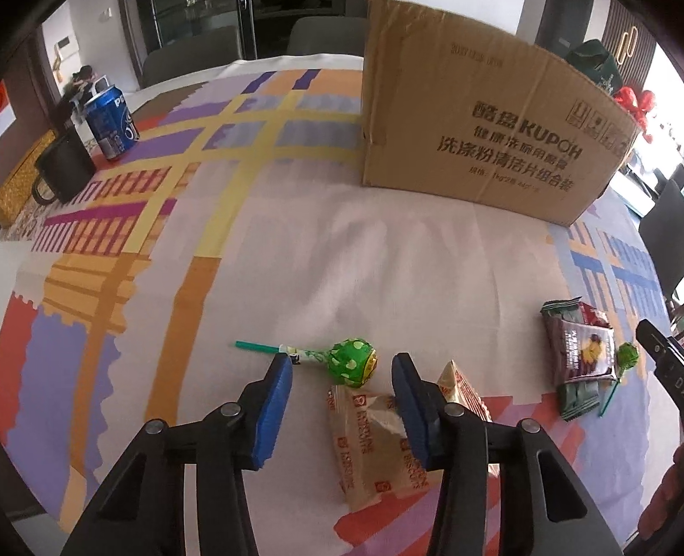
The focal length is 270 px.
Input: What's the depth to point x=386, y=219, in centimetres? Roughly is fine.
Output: Close to 19 cm.
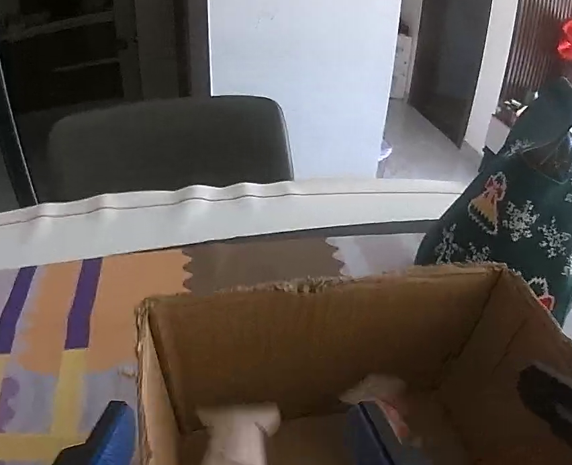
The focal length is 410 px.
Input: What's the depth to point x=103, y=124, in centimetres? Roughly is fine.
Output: Close to 56 cm.
